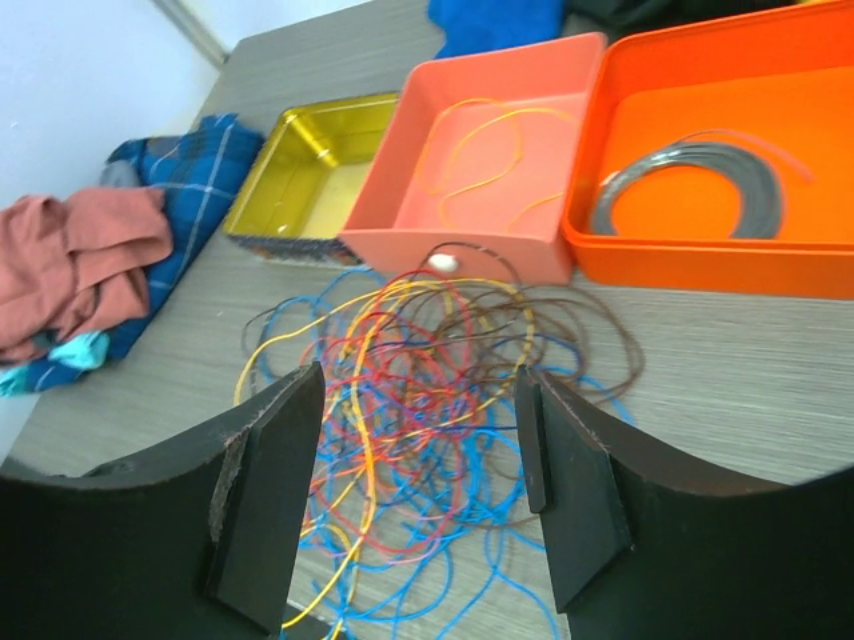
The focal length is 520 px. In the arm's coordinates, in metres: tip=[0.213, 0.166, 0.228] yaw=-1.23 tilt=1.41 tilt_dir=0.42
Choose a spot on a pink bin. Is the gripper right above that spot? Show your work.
Pink bin: at (473, 163)
Going straight down, the gripper lands at: (587, 506)
Gap right in the image ≈ -0.060 m
Gap up in the image ≈ 0.311 m
Image right, in the arm's axes = (cos(yaw), sin(yaw)) = (cos(-1.23), sin(-1.23)) = (0.334, -0.942)
Image up, in the arm's axes = (-sin(yaw), cos(yaw)) = (0.942, 0.334)
Move = gap right · image right + gap up · image up = -0.060 · (0.334, -0.942) + 0.311 · (0.942, 0.334) = (0.273, 0.160) m
New position = tip + move = (0.213, 0.166) + (0.273, 0.160) = (0.486, 0.326) m
Length of the move = √(0.273² + 0.160²) = 0.316 m
Lined up (within 0.02 m)? 0.316 ≥ 0.02, so no
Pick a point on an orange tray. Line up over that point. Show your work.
Orange tray: at (769, 74)
Going straight down, the gripper lands at: (587, 506)
Gap right in the image ≈ 0.178 m
Gap up in the image ≈ 0.292 m
Image right, in the arm's axes = (cos(yaw), sin(yaw)) = (cos(-1.23), sin(-1.23)) = (0.334, -0.942)
Image up, in the arm's axes = (-sin(yaw), cos(yaw)) = (0.942, 0.334)
Move = gap right · image right + gap up · image up = 0.178 · (0.334, -0.942) + 0.292 · (0.942, 0.334) = (0.335, -0.070) m
New position = tip + move = (0.213, 0.166) + (0.335, -0.070) = (0.548, 0.096) m
Length of the move = √(0.335² + (-0.070)²) = 0.342 m
Already lined up (within 0.02 m)? 0.342 ≥ 0.02, so no
